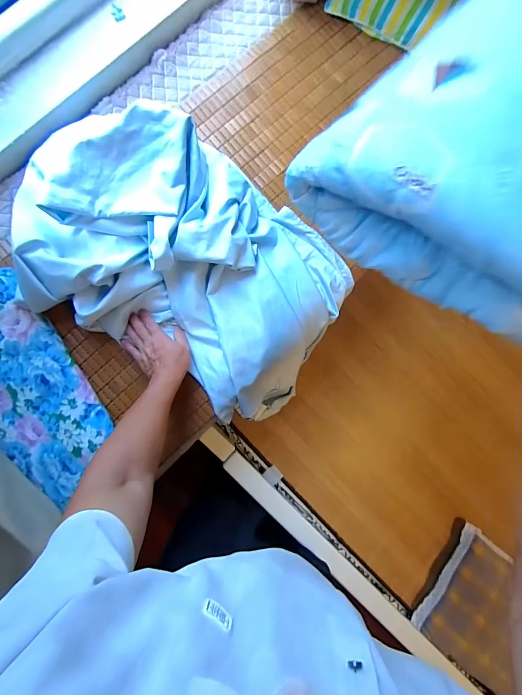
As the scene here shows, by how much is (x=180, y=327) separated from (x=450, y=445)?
908 mm

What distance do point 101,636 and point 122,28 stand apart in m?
1.142

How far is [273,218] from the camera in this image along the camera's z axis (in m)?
0.723

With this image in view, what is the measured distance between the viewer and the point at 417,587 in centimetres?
99.7

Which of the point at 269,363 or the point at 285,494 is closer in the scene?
the point at 269,363

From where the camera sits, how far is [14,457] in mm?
635

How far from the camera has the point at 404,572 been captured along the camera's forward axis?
1.014m

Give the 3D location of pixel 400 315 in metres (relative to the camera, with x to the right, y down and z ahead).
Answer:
(0.436, -0.103, 1.044)

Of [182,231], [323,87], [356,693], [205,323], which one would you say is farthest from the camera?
[323,87]

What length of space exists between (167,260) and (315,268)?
31.7cm

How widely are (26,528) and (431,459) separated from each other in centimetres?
106.8

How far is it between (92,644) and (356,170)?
1.305 feet

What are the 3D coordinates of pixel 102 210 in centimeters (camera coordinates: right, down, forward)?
(-29.6, -25.6, 60.0)

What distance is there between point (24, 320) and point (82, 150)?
34.1 cm

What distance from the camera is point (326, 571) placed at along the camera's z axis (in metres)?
0.825

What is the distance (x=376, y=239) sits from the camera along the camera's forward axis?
341mm

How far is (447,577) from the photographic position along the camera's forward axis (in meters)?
0.981

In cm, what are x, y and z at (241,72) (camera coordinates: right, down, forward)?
(-4.6, -62.6, 73.1)

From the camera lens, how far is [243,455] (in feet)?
3.117

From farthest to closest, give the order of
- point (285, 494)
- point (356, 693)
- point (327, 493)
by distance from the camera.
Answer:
point (327, 493)
point (285, 494)
point (356, 693)

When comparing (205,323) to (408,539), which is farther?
(408,539)

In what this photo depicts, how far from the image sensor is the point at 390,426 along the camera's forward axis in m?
1.100

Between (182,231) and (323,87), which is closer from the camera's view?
(182,231)
